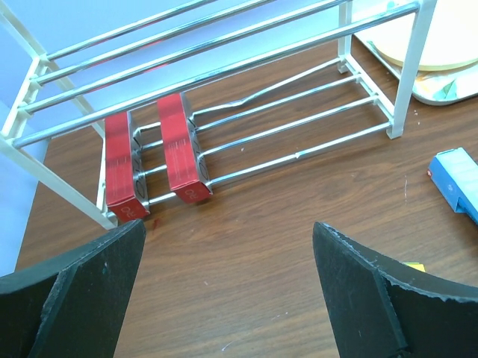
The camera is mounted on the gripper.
Prompt: If the gripper moved left, as seen from its wrist camera, would that carry it toward the shiny bar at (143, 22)?
Response: Yes.

Prompt: If the red carton at (127, 193) were pushed directly away from the centre of the photo, which way would it move in the image, right or left?
Response: Left.

Prompt: Would turning the camera left reduce the error in centring the shiny bar?
Response: Yes.

